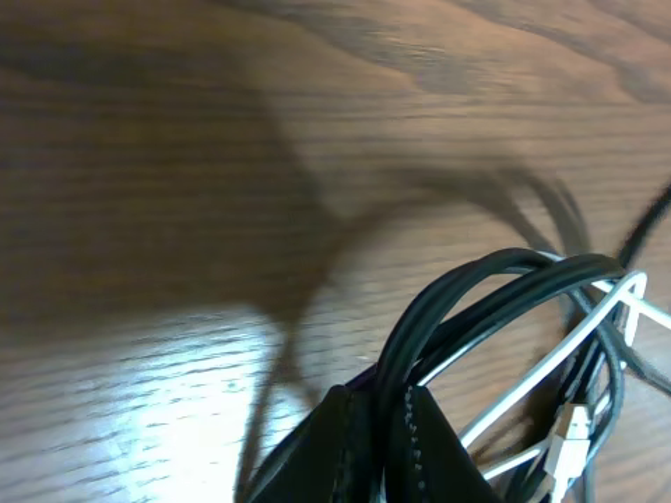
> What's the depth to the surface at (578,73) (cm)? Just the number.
13.8
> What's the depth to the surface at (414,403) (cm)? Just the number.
8.2
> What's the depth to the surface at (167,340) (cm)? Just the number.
10.9
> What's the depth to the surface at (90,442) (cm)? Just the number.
10.7
